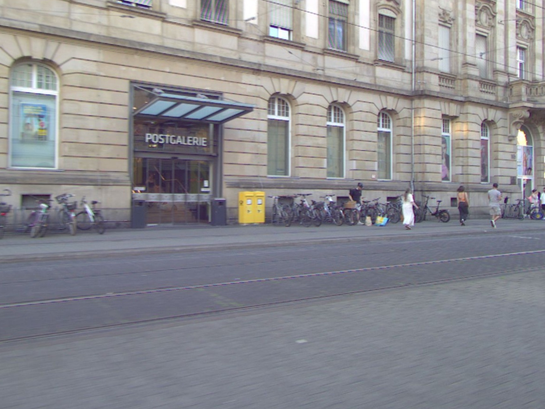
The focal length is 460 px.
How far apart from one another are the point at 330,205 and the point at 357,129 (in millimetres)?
5085

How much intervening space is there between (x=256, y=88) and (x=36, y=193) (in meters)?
9.66

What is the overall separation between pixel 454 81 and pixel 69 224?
72.5 feet

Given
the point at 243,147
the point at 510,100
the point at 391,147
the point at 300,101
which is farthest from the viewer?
the point at 510,100

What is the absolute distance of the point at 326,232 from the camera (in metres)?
14.8

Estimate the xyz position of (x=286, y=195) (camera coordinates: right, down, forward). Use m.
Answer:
(0.55, -0.37, 20.62)

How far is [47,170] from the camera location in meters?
14.6

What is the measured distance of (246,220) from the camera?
1850 centimetres

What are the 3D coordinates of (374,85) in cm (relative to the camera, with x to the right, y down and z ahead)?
(500, -569, 2337)

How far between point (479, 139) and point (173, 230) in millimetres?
21330

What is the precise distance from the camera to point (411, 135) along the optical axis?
25.1 meters

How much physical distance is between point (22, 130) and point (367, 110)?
15941 millimetres

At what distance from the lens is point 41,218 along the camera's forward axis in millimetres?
12835

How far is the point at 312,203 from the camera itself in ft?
69.2

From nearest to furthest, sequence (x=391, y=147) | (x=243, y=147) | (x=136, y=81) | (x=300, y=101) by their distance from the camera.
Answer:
(x=136, y=81), (x=243, y=147), (x=300, y=101), (x=391, y=147)

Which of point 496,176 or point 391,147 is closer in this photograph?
point 391,147

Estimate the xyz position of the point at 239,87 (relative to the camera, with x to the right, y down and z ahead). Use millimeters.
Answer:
(-1396, -4640, 18950)

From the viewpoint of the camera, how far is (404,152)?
2521cm

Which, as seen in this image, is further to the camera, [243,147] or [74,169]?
[243,147]

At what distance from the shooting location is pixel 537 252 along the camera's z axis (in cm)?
1166

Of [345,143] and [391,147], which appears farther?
[391,147]

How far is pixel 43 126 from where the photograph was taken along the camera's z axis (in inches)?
593

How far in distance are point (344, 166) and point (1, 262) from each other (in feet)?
56.9
